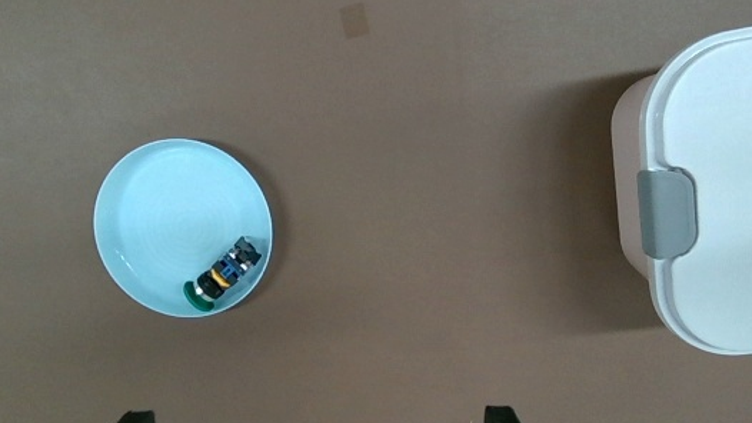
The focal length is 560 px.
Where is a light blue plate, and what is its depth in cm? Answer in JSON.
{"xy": [170, 203], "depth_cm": 57.2}
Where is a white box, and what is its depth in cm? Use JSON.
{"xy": [734, 203], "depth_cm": 38.9}
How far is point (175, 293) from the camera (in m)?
0.586
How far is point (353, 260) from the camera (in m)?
0.571
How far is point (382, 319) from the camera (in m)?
0.580
